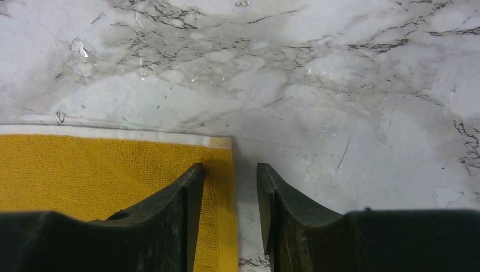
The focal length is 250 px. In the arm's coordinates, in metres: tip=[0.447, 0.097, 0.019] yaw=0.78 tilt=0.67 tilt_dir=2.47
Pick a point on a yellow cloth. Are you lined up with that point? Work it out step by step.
Yellow cloth: at (84, 177)
Going straight down, the gripper lands at: (231, 166)
Error right in the picture ≈ -0.100 m
Error up in the picture ≈ -0.010 m
Picture right, in the arm's axes = (cos(yaw), sin(yaw)) = (cos(0.78), sin(0.78)) = (0.711, 0.703)
Picture up, in the arm's axes = (-sin(yaw), cos(yaw)) = (-0.703, 0.711)
Move = error right × picture right + error up × picture up = -0.100 × (0.711, 0.703) + (-0.010) × (-0.703, 0.711) = (-0.064, -0.077) m
New position = tip + move = (0.447, 0.097) + (-0.064, -0.077) = (0.383, 0.020) m
Distance to move = √((-0.064)² + (-0.077)²) = 0.100 m
Lined up (within 0.02 m)? 0.100 ≥ 0.02, so no
